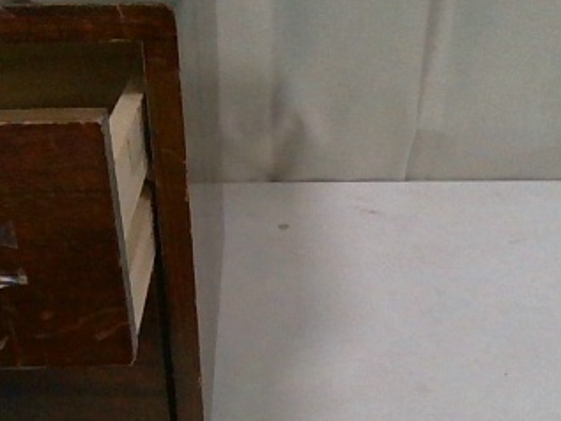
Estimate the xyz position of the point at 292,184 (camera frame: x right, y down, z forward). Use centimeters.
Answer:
(1.1, -2.2, 65.6)

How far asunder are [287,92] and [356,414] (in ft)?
1.036

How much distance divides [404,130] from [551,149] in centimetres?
13.6

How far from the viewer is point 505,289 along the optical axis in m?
0.499

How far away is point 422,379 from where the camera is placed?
0.404m

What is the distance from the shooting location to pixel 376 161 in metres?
0.647

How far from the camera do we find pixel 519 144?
2.100 feet

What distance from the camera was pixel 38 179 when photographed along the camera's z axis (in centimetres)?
19.0

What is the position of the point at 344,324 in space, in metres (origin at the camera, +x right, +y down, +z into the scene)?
(0.041, 0.075, 0.455)

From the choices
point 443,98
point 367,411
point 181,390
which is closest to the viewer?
point 181,390

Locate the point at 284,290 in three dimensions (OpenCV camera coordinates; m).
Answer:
(0.002, 0.057, 0.493)

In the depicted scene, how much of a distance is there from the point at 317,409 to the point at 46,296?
21.3cm

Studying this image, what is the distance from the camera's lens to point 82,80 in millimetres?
247

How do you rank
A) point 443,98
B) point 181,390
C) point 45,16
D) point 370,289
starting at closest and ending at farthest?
point 45,16 < point 181,390 < point 370,289 < point 443,98

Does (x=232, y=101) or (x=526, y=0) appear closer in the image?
(x=526, y=0)

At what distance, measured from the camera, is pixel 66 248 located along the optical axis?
0.653ft

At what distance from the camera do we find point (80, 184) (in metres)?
0.191

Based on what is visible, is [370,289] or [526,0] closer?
[370,289]

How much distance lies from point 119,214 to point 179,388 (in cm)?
13.1

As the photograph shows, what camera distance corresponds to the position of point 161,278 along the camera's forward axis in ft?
0.921

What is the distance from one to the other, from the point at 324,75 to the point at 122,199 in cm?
41.5

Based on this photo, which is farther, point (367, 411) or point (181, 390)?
point (367, 411)

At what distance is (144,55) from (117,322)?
0.303ft
